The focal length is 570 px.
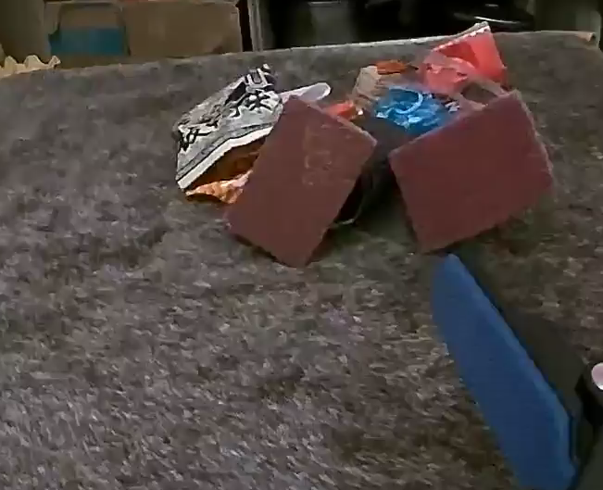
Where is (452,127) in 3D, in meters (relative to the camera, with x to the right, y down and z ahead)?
(0.084, -0.061, 0.304)

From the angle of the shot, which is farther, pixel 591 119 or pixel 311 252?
pixel 591 119

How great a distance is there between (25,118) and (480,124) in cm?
42.1

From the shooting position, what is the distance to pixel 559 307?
276 millimetres

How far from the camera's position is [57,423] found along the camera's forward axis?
8.94 inches

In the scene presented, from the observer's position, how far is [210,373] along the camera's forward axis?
0.26 m

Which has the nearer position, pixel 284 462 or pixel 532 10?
pixel 284 462

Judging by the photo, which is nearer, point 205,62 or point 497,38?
point 205,62

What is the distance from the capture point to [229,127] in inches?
15.23

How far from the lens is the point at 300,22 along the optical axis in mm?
1069

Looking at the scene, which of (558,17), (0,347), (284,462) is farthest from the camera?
(558,17)

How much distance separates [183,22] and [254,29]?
0.17m

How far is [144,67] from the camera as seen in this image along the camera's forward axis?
23.17 inches

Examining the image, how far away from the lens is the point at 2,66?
86.7 centimetres

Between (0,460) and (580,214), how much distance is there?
34.5cm

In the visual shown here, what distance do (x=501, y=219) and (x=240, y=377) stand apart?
157 mm

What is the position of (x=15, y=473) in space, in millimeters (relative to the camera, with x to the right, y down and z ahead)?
(-109, 101, 202)

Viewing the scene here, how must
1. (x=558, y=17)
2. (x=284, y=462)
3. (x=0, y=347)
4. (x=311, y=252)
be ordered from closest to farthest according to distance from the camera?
(x=284, y=462) < (x=0, y=347) < (x=311, y=252) < (x=558, y=17)

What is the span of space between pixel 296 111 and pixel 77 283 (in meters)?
0.16

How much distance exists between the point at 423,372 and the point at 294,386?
0.189 ft

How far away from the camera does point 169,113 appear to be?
50.3 cm

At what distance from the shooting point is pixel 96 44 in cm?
90.1

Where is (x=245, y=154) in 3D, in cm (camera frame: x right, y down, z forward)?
(-3.8, -6.3, 39.0)
